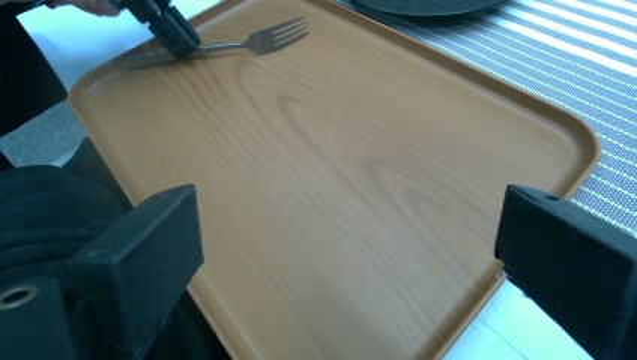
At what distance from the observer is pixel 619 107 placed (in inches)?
9.57

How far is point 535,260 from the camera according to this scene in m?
0.082

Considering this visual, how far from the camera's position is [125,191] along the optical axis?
0.232 m

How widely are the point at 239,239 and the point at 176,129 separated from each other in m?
0.123

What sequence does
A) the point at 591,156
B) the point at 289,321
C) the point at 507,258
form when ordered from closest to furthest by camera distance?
the point at 507,258
the point at 289,321
the point at 591,156

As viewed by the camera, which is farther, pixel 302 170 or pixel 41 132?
pixel 41 132

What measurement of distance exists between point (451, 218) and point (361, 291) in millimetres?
74

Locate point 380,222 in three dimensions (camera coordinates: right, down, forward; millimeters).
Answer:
(40, 28, 209)

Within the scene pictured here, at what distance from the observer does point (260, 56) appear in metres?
0.319

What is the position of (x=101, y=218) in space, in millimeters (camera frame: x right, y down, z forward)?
(-172, 31, 258)

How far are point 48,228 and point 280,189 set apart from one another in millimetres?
156

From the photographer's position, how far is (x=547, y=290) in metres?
0.079

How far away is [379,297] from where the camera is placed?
0.604 feet

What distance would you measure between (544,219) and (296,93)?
23.4 centimetres

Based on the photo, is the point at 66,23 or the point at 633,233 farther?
the point at 66,23

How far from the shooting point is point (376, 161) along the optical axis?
9.27 inches

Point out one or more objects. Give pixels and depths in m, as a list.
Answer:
- tray (361, 195): 0.221 m
- striped mat (586, 68): 0.269 m
- fork (259, 41): 0.319 m

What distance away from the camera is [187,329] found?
185 mm
